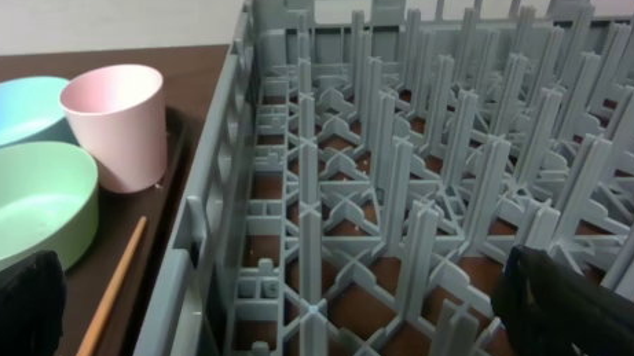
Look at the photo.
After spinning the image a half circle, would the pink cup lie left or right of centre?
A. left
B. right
B. right

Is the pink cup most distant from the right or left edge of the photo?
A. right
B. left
A. right

